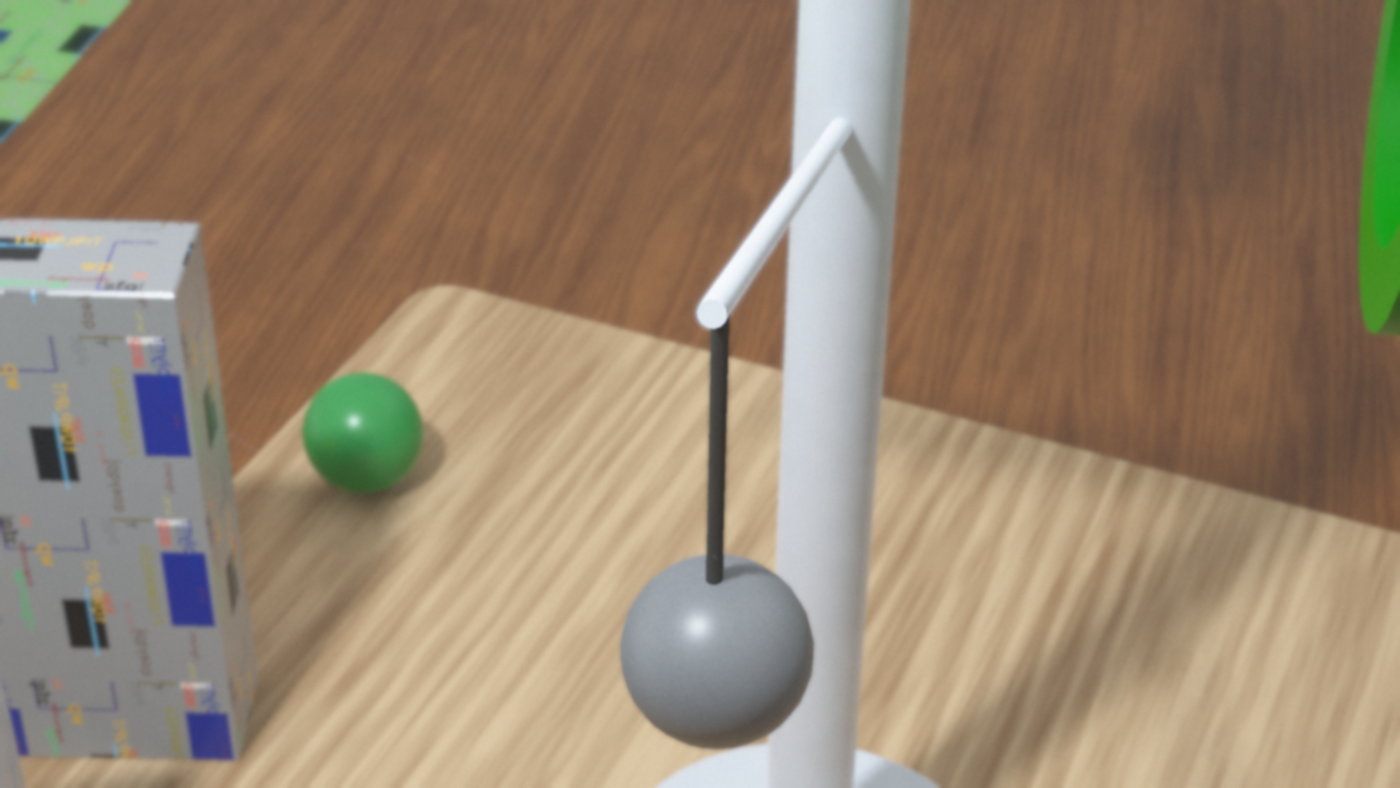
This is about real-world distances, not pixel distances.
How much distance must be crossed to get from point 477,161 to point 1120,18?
13.64 inches

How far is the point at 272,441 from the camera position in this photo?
91.4 centimetres

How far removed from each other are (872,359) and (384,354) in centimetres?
40.3

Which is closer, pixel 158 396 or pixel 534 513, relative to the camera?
pixel 158 396

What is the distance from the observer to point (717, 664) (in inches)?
17.00

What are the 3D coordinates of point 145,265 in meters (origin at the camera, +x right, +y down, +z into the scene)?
(-0.157, -0.036, 0.680)

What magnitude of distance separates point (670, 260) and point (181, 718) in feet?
1.11

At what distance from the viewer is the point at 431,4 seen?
121.0 centimetres

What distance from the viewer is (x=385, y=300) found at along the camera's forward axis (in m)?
0.99

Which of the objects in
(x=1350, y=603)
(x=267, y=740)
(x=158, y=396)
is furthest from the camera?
(x=1350, y=603)

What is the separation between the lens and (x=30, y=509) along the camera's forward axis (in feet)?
2.35

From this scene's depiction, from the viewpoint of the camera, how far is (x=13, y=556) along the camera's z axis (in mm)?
726

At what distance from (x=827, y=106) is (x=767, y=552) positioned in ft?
1.11

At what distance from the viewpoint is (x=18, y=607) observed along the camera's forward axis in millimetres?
738

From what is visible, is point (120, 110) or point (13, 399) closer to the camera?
point (13, 399)

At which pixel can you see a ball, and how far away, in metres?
(717, 653), 0.432 metres

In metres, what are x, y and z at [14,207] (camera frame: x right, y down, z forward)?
(-0.300, -0.082, 1.049)

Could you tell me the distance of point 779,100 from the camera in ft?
3.73
